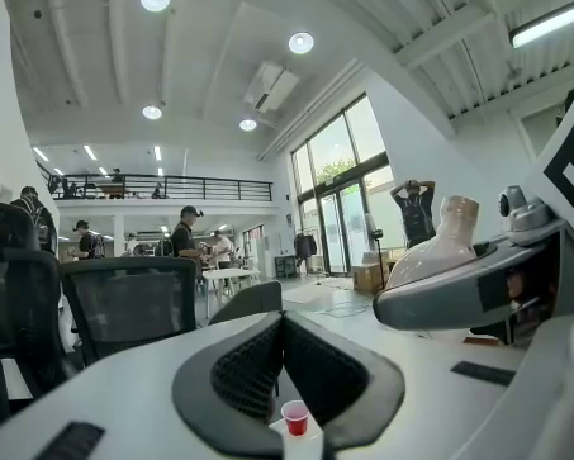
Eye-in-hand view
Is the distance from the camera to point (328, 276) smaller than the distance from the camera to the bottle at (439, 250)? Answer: No
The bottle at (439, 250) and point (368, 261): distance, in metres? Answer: 3.826
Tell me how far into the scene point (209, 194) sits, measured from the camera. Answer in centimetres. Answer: 531.5
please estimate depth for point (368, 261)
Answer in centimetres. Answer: 359.7
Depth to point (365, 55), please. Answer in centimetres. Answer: 113.0
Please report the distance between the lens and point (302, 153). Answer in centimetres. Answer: 581.8
